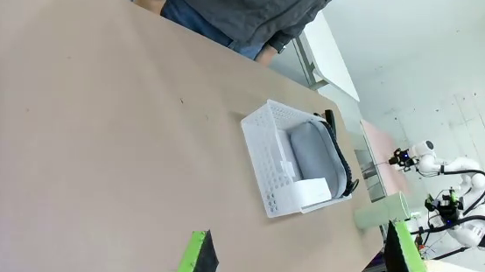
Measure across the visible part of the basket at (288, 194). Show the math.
Real span: about 21.4 cm
Edges: (275, 101), (310, 210)
Span in the image = sqrt((310 - 275)^2 + (210 - 101)^2) = 114 px
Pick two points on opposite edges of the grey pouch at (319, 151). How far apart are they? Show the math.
Real span: about 18.3 cm
Edges: (308, 122), (337, 197)
Span in the image = sqrt((337 - 308)^2 + (197 - 122)^2) = 80 px
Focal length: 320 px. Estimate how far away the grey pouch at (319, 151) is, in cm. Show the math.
Distance from the camera = focal length * real span / span in the image = 320 * 18.3 / 80 = 73.2 cm
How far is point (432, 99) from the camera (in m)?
3.043
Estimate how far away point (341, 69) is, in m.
1.935
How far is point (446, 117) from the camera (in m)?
2.935
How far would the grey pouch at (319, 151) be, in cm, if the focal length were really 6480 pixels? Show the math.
Distance from the camera = focal length * real span / span in the image = 6480 * 18.3 / 80 = 1482.3 cm
